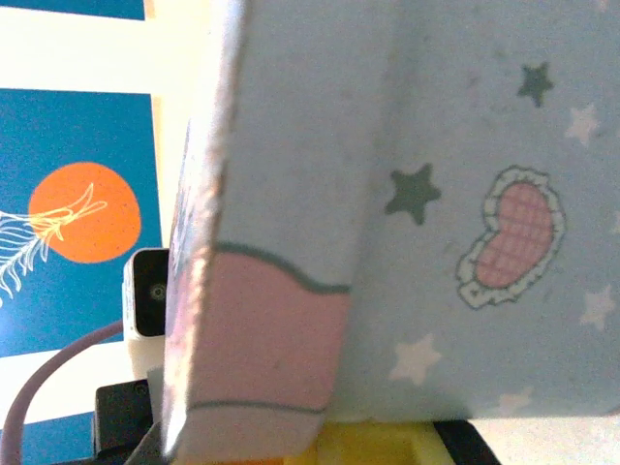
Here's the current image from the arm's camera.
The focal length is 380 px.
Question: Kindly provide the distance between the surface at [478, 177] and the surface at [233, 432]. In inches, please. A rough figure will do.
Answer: 2 in

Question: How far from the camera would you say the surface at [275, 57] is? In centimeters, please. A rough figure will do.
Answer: 4 cm

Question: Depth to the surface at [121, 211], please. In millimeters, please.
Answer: 621 mm

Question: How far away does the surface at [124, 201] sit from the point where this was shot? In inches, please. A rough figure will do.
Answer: 24 in

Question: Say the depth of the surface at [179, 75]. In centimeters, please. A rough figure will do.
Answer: 61 cm

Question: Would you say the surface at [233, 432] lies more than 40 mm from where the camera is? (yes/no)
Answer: yes

